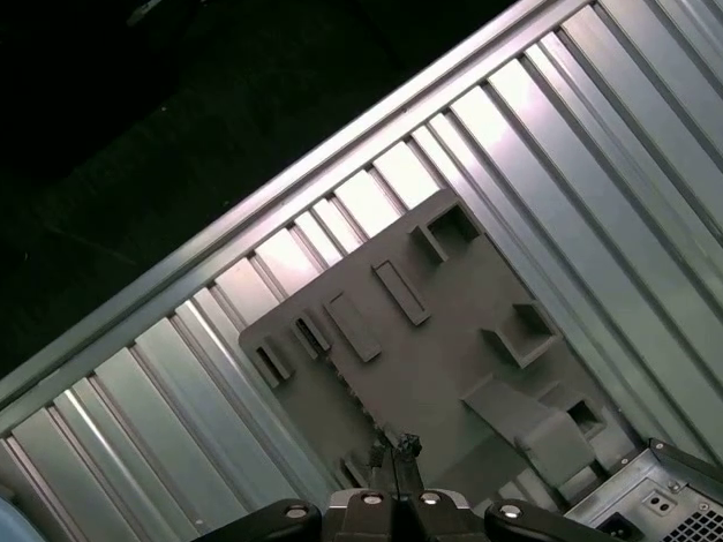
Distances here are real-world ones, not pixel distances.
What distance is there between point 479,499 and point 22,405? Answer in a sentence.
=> The vector from point 479,499 to point 22,405 has a length of 367 millimeters.
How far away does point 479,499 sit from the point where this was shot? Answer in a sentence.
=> The depth of point 479,499 is 354 millimeters.
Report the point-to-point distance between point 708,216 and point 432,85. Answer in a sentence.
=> Point 432,85 lies at a distance from point 708,216 of about 254 millimeters.
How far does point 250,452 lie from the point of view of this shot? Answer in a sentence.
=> In camera coordinates, point 250,452 has a depth of 357 millimeters.
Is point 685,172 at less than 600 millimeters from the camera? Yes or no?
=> yes
